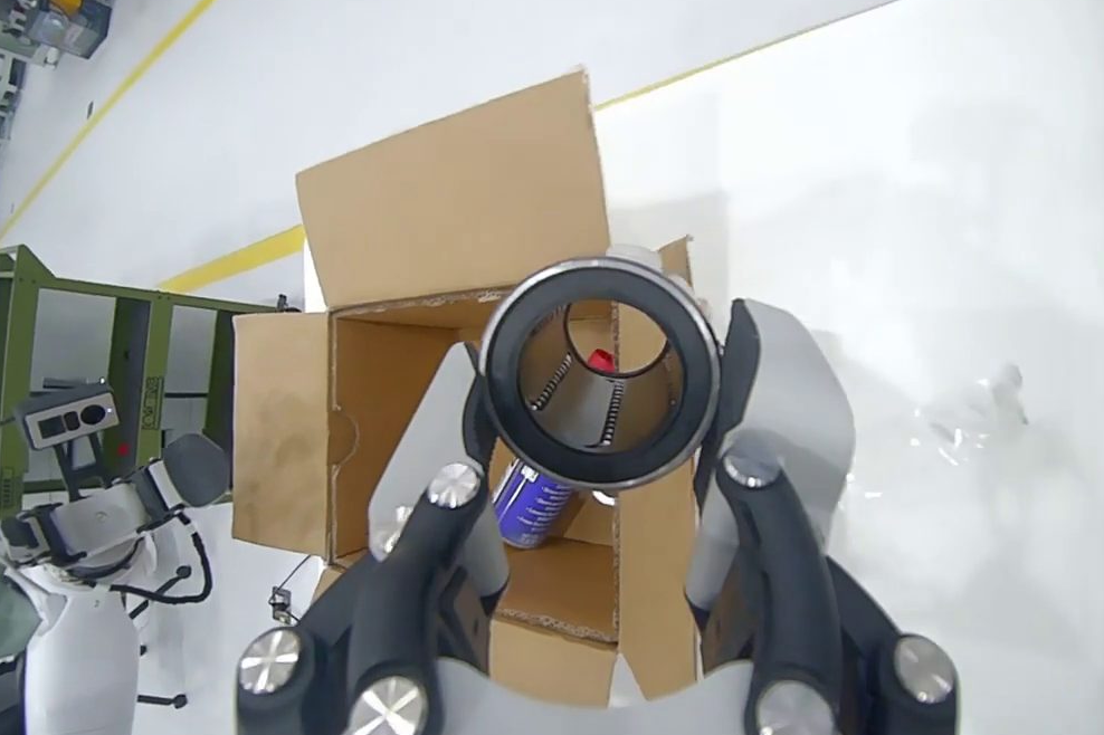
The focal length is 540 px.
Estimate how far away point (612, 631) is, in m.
0.338
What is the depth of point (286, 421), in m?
0.500
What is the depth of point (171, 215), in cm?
263.7
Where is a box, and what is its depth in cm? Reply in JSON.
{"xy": [421, 227], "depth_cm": 40.1}
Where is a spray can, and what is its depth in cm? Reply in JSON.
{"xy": [530, 500], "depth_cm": 47.3}
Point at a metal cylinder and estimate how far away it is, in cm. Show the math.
Pixel: (590, 427)
Opposite edges: (575, 260), (630, 486)
Apparent size = sqrt((630 - 575)^2 + (486 - 260)^2) = 233 px
Real size ≈ 5.0 cm
Distance = focal length * real size / apparent size = 540 * 5.0 / 233 = 11.6 cm
